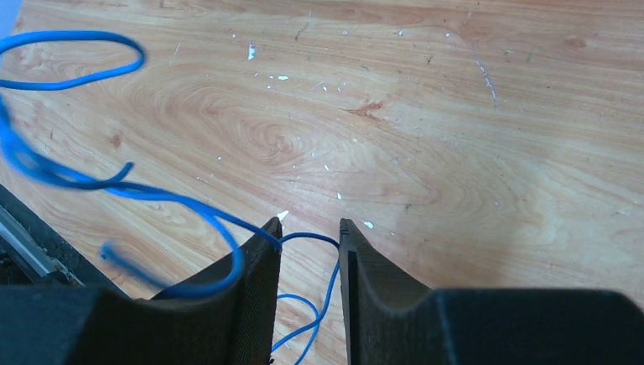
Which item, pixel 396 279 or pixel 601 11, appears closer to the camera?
pixel 396 279

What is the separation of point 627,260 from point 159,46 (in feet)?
1.252

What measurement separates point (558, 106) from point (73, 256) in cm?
42.9

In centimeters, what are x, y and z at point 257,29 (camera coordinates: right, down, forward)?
(-5.1, -12.1, 28.4)

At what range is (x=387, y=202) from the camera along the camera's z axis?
21.0cm

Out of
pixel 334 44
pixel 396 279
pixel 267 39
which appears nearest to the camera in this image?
pixel 396 279

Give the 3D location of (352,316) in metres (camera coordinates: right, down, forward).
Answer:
(0.007, 0.030, 0.081)

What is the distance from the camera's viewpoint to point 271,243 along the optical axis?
11.4 cm

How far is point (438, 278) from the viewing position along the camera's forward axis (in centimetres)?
19.0

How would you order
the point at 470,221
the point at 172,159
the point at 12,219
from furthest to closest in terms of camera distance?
1. the point at 12,219
2. the point at 172,159
3. the point at 470,221

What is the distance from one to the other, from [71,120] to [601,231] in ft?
1.583

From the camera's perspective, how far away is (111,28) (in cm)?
39.2

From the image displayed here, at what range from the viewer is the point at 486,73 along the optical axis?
0.636 feet

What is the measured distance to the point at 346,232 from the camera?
0.126 m

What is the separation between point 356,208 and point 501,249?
0.268ft

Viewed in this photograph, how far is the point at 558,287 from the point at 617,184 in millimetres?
53

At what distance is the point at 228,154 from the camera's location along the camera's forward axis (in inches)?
10.91

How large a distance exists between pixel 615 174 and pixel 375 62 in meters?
0.141

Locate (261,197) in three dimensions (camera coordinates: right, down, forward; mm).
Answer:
(-43, 11, 256)

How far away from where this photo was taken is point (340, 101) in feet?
0.776

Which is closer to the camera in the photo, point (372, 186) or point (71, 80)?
point (372, 186)

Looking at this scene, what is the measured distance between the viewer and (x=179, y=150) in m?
0.306

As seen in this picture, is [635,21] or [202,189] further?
[202,189]
